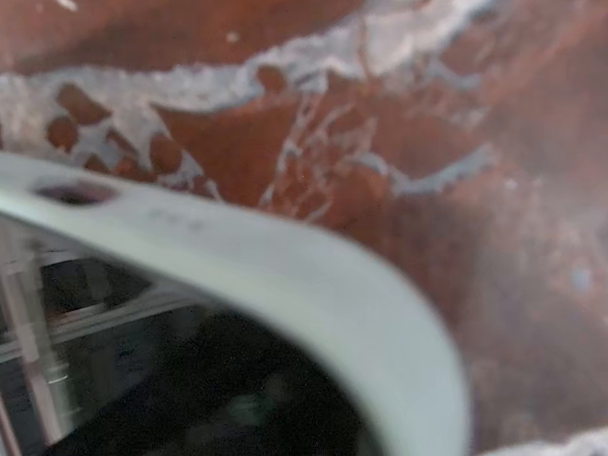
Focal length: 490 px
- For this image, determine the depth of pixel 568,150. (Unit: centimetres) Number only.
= 7.3
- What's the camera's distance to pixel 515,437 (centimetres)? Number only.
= 9.6
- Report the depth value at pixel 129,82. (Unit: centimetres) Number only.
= 6.4
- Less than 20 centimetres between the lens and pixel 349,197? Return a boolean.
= True
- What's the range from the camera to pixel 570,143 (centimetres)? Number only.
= 7.3
